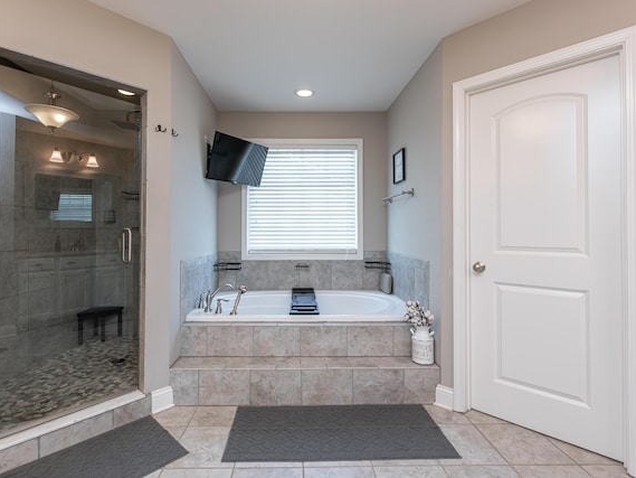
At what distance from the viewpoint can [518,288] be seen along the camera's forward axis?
193 centimetres

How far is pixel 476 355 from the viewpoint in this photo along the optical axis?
2058 millimetres

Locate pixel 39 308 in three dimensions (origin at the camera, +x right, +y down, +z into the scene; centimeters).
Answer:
(-182, 45, 200)

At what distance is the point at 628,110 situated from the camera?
5.16ft

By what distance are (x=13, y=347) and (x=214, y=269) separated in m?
1.58

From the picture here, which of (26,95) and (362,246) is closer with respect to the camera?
(26,95)

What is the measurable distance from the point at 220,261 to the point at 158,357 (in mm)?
1429

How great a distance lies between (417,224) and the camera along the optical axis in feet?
8.41

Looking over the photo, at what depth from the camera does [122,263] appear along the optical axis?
2107mm

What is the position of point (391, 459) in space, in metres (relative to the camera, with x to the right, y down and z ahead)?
(0.36, 1.10, 1.63)

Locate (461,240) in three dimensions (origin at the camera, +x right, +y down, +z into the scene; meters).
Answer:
(0.89, 0.01, 2.06)

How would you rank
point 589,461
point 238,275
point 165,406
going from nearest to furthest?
point 589,461
point 165,406
point 238,275

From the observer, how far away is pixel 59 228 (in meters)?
1.99

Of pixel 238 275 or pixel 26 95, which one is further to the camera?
pixel 238 275

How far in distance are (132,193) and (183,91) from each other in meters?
0.85

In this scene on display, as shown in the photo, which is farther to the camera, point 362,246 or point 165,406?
point 362,246

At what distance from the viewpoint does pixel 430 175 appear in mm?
2305

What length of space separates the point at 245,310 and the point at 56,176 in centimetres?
182

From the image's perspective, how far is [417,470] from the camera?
5.09 ft

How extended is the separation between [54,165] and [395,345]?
2.59 metres

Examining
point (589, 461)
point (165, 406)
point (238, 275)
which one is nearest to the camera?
point (589, 461)

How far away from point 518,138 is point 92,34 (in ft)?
8.19

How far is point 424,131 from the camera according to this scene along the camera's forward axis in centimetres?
242
